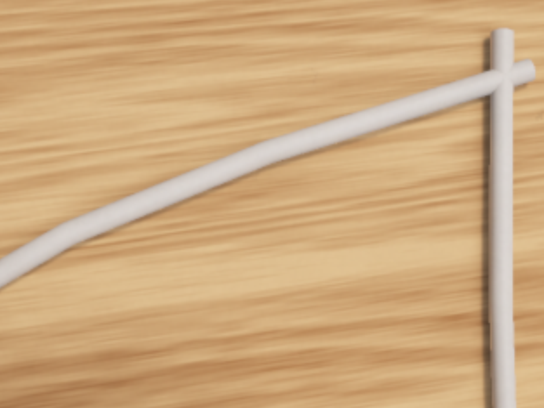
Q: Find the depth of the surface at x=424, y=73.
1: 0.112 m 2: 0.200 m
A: 2
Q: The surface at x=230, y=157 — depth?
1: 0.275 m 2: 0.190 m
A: 2
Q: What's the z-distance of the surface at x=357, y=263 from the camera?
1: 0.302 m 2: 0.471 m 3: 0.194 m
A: 3
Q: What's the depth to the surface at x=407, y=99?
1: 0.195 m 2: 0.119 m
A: 1
